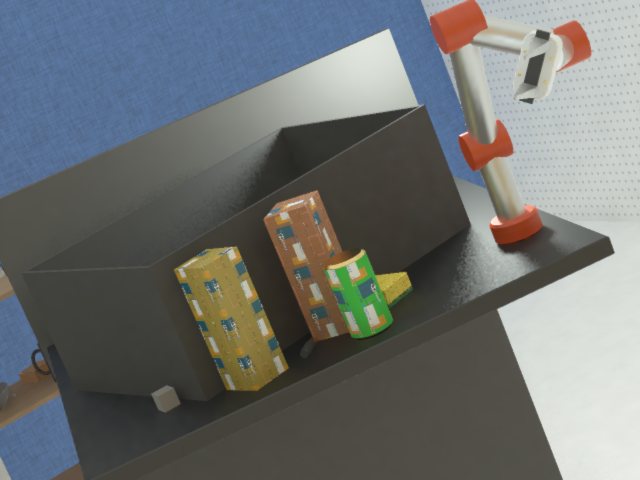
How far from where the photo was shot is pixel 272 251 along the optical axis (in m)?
2.371

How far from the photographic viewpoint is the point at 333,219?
96.26 inches

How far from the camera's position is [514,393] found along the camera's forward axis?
3193mm

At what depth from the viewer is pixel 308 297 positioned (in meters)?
2.327

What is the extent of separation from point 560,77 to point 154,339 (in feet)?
10.705

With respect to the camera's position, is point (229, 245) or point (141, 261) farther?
point (141, 261)

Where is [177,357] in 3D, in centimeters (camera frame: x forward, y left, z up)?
(229.4, 21.0, -17.4)

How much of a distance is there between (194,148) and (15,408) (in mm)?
1285

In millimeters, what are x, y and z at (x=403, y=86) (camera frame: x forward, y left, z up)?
(3031, -163, 300)

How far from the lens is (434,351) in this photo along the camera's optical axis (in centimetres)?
313.7

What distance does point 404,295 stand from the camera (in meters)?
2.388

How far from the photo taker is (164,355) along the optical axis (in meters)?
2.321

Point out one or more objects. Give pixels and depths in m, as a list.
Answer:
- block [166,398]: 2.313 m
- can [358,293]: 2.248 m

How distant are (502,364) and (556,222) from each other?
0.783m

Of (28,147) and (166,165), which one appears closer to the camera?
(166,165)

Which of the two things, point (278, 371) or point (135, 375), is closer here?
point (278, 371)

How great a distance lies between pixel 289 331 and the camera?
2385 millimetres

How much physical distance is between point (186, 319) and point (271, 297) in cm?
15.7
